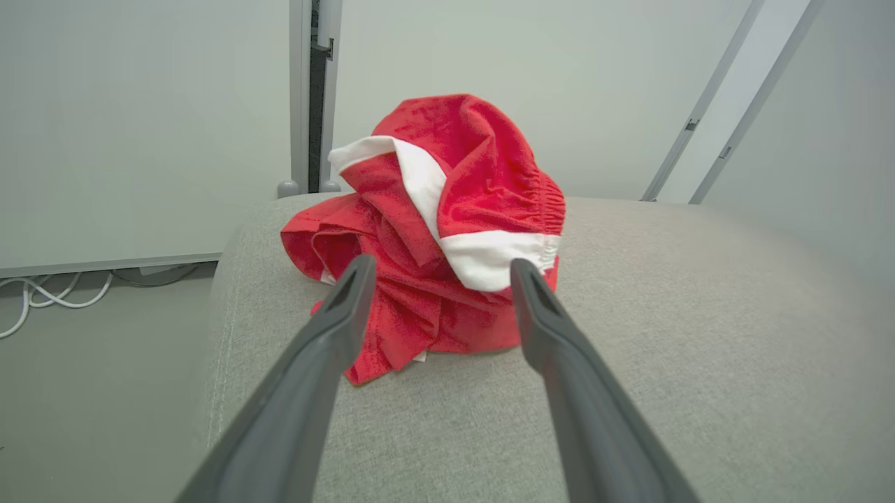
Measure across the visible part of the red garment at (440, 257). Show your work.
Real size ≈ 17.2 cm
Endpoints: (377, 125), (486, 350)
Size in pixels = √((486 − 377)² + (350 − 125)²) = 250 px
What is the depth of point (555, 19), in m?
0.69
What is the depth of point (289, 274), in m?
0.29
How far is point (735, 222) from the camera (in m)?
0.69
